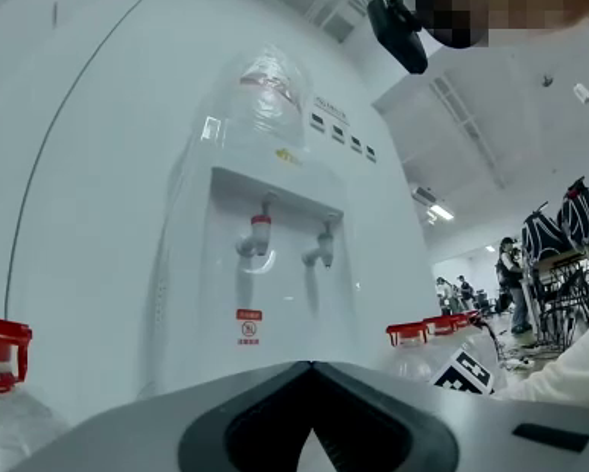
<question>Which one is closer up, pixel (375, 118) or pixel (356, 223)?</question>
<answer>Pixel (356, 223)</answer>
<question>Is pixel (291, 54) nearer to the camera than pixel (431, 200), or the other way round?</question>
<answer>Pixel (291, 54)</answer>
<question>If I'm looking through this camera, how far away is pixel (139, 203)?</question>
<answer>About 48.4 centimetres</answer>
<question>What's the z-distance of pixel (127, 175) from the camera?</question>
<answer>About 49.0 centimetres</answer>
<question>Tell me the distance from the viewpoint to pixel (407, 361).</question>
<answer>About 54.2 centimetres</answer>
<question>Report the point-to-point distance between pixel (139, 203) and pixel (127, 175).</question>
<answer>About 8.2 centimetres</answer>
